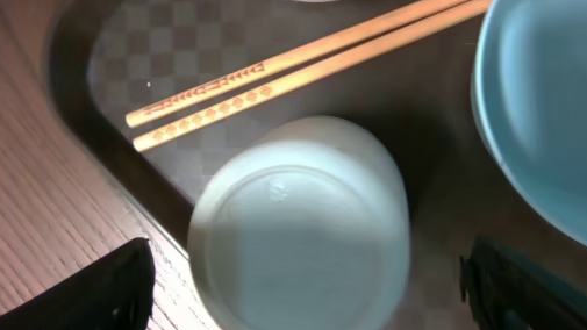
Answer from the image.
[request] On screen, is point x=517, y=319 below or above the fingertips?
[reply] below
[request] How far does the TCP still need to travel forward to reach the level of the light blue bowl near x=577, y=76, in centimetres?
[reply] ~8.6 centimeters
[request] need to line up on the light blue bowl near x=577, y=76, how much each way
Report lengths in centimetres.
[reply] right: 11.8 centimeters; up: 2.6 centimeters
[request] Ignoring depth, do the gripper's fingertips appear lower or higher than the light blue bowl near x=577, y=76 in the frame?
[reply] lower
